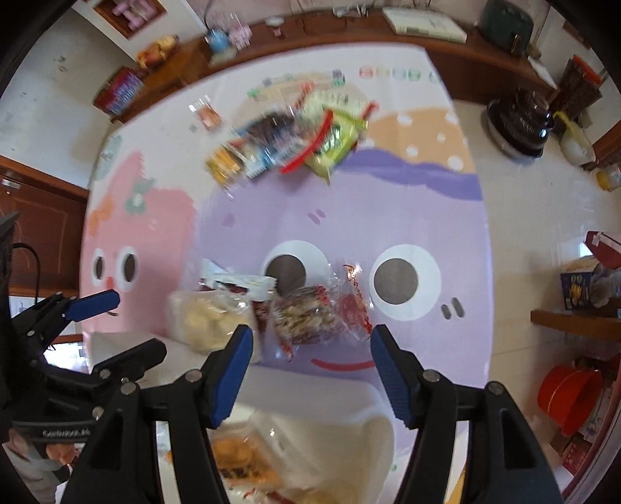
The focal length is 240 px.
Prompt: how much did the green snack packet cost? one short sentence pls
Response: I can't tell the packet's price from this photo.

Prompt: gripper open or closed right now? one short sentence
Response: The gripper is open.

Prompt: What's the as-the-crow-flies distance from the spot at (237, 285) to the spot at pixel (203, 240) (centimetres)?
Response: About 7.5 cm

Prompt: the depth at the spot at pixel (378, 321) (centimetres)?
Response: About 19.6 cm

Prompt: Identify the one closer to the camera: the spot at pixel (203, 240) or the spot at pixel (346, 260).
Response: The spot at pixel (346, 260)

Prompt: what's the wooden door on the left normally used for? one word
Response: Entry

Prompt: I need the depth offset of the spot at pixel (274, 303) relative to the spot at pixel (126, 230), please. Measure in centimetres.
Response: About -8.6 cm

